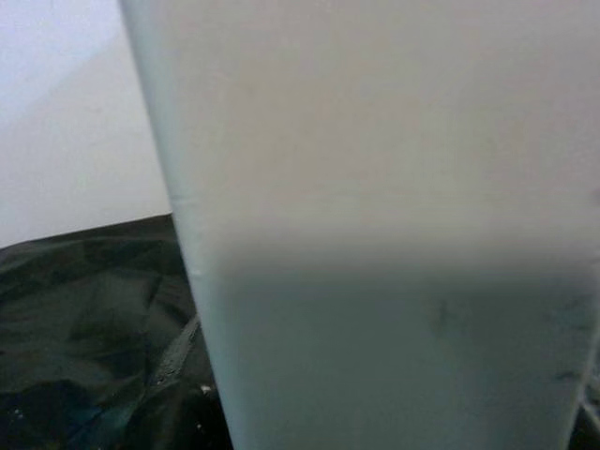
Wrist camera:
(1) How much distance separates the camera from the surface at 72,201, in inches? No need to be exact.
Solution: About 21 inches from the camera.
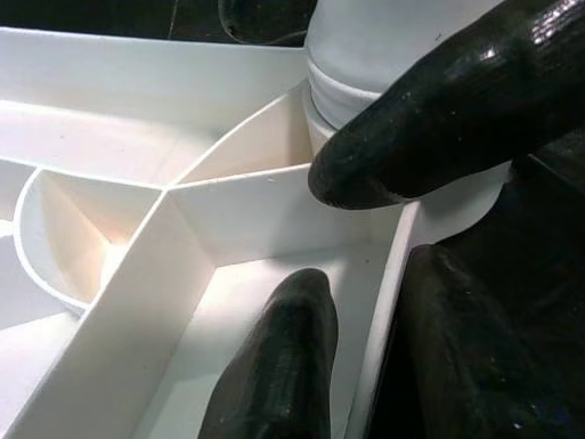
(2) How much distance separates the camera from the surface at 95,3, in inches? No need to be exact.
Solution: About 10 inches from the camera.
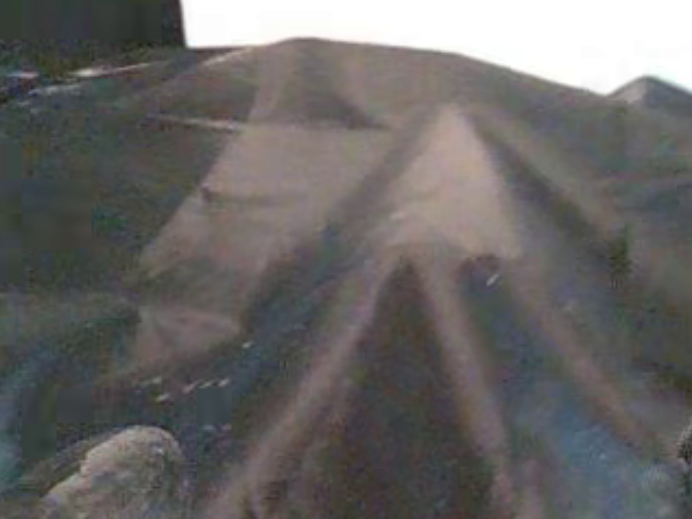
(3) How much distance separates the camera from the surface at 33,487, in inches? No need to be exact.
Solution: About 3 inches from the camera.
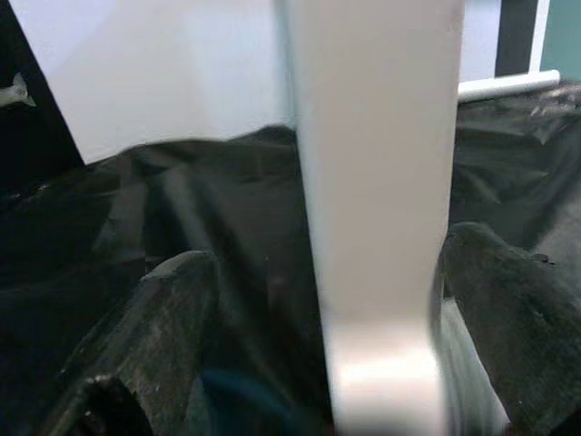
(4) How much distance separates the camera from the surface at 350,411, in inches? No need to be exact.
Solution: About 4 inches from the camera.
